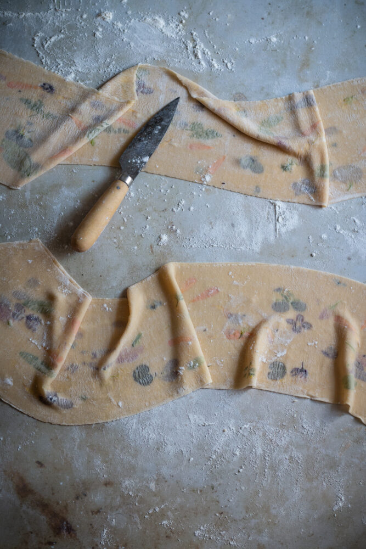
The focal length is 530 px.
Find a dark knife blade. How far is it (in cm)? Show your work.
Location: (146, 141)
Edge pixels: (122, 176), (177, 97)
Size in the image = sqrt((177 - 122)**2 + (176 - 97)**2) = 96 px
True size ~ 11.0 cm
Depth = focal length * true size / size in the image = 530 * 11.0 / 96 = 60.7 cm
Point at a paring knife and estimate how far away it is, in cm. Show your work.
Location: (126, 177)
Edge pixels: (77, 251), (176, 97)
Size in the image = sqrt((176 - 77)**2 + (251 - 97)**2) = 183 px
True size ~ 20.6 cm
Depth = focal length * true size / size in the image = 530 * 20.6 / 183 = 59.7 cm
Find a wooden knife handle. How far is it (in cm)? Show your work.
Location: (99, 216)
Edge pixels: (75, 250), (123, 181)
Size in the image = sqrt((123 - 75)**2 + (250 - 181)**2) = 84 px
True size ~ 9.1 cm
Depth = focal length * true size / size in the image = 530 * 9.1 / 84 = 57.4 cm
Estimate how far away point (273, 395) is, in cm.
61.5
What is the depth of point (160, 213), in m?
0.621
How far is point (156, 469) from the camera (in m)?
0.607
